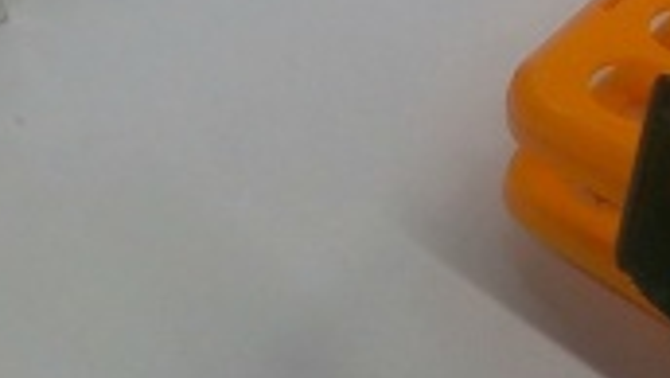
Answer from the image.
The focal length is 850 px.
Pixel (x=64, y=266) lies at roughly 21 cm from the camera.
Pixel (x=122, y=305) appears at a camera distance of 20 cm.
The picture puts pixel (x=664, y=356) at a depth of 20 cm.
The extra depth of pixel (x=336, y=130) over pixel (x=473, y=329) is 4 cm.
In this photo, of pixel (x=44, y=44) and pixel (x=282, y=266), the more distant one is pixel (x=44, y=44).
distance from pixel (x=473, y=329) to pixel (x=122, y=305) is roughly 8 cm
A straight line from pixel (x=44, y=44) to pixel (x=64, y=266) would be 9 cm long.
